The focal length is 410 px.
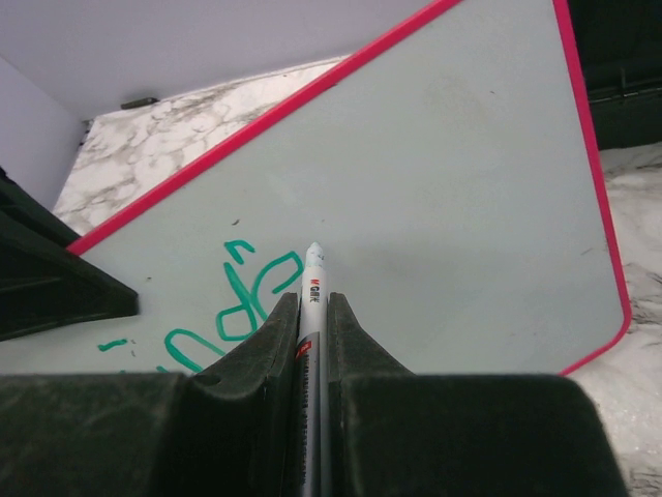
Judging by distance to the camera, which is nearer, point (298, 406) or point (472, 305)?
point (298, 406)

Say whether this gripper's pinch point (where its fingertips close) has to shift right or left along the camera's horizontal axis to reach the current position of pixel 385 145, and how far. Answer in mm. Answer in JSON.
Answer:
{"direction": "right", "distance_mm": 31}

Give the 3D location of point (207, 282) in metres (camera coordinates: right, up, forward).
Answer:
(-0.065, -0.016, 0.209)

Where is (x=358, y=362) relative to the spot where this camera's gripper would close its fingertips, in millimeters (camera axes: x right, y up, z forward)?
(11, -4, -63)

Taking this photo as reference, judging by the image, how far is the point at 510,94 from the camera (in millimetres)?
200

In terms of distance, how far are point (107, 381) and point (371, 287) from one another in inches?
7.88

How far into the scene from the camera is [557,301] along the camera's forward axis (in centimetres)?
27.0

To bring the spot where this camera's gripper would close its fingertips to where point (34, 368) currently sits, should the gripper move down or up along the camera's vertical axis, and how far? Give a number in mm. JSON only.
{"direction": "down", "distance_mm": 42}

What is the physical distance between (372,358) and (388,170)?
133mm

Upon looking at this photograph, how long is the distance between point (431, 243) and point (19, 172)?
0.760m

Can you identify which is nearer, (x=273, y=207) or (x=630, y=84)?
(x=273, y=207)

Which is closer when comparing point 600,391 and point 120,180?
point 600,391

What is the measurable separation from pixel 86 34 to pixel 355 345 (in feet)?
2.416

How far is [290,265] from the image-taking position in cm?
21.4

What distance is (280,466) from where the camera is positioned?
8.3cm

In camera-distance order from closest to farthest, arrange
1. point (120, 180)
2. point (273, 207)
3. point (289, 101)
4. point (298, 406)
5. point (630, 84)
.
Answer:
point (298, 406)
point (289, 101)
point (273, 207)
point (630, 84)
point (120, 180)

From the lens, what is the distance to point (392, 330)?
0.819ft

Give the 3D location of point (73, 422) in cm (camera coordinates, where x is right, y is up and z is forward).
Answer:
(-2.2, -1.4, 3.3)

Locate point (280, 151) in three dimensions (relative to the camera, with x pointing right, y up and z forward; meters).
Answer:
(-0.025, 0.046, 0.188)

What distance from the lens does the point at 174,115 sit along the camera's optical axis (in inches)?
26.54

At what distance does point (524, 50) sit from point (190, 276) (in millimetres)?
197

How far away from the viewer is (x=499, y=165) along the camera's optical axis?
0.706 ft

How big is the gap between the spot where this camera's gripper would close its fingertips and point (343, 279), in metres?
0.077

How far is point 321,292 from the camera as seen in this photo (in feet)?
0.468

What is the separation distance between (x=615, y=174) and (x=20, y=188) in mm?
460

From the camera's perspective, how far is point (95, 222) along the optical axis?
62.3cm

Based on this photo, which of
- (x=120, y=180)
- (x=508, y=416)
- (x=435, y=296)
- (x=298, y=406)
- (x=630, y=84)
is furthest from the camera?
(x=120, y=180)
